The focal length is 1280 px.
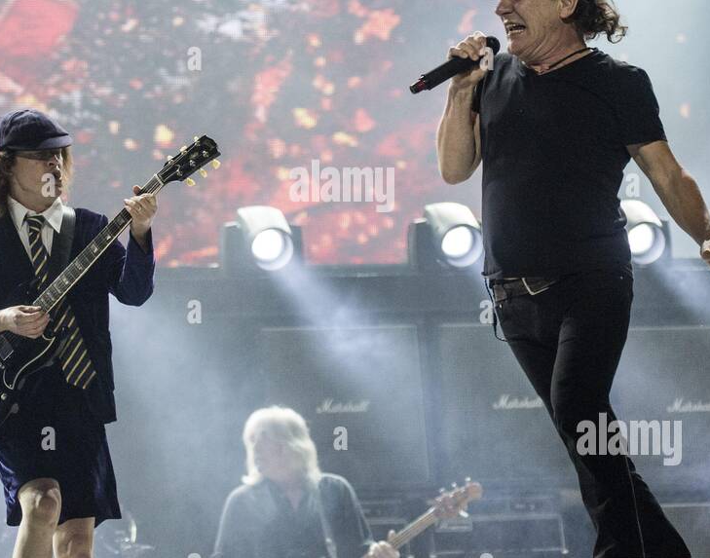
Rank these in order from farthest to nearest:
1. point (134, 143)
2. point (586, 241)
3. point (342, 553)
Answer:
point (134, 143)
point (342, 553)
point (586, 241)

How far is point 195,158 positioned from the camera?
3.14 m

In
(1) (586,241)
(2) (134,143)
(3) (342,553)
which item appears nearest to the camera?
(1) (586,241)

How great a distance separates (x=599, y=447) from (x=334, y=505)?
117 inches

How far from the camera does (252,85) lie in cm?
918

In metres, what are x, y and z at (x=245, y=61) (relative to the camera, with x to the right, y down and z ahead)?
(-0.79, -1.57, 9.16)

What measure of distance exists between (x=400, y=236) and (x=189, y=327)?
13.0 ft

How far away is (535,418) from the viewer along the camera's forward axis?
5.84 metres

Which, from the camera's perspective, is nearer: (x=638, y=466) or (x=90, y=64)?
(x=638, y=466)

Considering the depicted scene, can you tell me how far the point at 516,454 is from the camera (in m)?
5.80

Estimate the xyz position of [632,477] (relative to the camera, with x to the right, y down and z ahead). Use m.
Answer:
(0.54, 0.39, 2.51)

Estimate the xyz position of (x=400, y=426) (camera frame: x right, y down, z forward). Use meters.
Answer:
(0.21, 0.66, 5.79)

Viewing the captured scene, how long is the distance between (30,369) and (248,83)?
21.3 feet

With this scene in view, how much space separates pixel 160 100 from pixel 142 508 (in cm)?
417

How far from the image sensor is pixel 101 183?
894 cm

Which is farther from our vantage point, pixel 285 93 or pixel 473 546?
pixel 285 93

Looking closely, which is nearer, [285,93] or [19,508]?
[19,508]

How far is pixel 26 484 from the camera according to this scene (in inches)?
113

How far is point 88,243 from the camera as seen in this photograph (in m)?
3.00

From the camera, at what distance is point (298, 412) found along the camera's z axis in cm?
576

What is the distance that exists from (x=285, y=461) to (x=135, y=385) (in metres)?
0.91

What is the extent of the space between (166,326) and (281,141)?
11.9ft

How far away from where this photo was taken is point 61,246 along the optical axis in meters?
3.01
